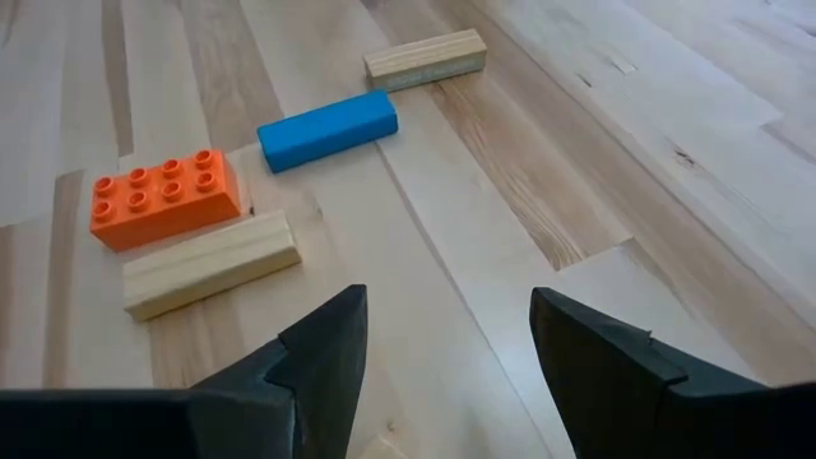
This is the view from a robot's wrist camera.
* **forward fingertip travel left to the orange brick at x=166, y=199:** 91 millimetres.
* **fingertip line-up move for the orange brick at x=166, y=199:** 128 millimetres to the left / 2 millimetres up.
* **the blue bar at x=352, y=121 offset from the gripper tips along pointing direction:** 140 millimetres.
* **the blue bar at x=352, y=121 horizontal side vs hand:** Left.
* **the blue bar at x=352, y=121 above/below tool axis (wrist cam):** 33 millimetres up.
